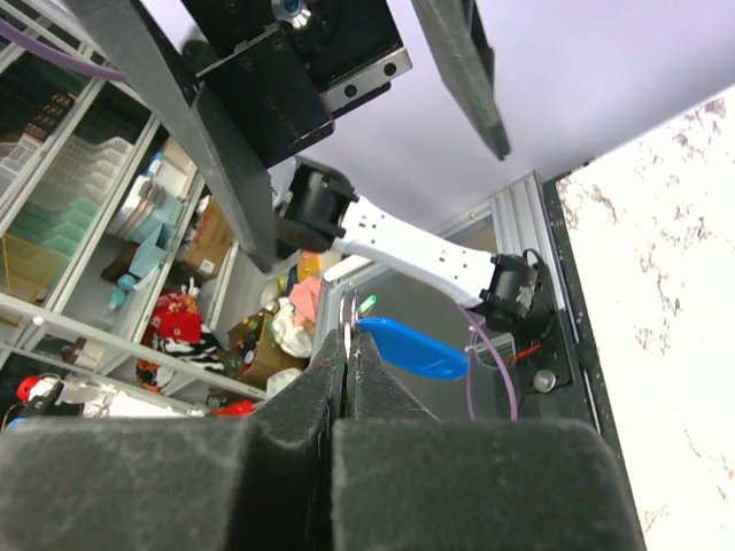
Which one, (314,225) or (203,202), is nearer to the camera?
(314,225)

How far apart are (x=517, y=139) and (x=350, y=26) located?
61.6 centimetres

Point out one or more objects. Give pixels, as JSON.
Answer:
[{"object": "thin metal keyring", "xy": [350, 308]}]

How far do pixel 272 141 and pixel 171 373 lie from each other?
7.079 feet

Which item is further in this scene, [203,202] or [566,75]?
[203,202]

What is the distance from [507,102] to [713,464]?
1.748ft

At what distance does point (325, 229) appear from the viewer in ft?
1.643

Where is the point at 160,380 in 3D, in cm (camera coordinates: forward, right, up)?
(213.1, -100.1, -48.8)

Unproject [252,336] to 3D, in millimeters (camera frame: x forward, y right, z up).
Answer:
(2297, -604, -300)

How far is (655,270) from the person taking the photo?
1.861ft

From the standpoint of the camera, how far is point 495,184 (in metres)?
0.833

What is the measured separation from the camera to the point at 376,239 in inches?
20.56

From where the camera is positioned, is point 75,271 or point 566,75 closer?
point 566,75

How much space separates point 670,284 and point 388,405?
0.588 m

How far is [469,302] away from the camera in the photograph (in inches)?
22.37

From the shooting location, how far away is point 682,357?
1.644 ft

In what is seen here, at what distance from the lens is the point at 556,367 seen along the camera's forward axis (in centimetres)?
59.9

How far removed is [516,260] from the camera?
57.0 cm
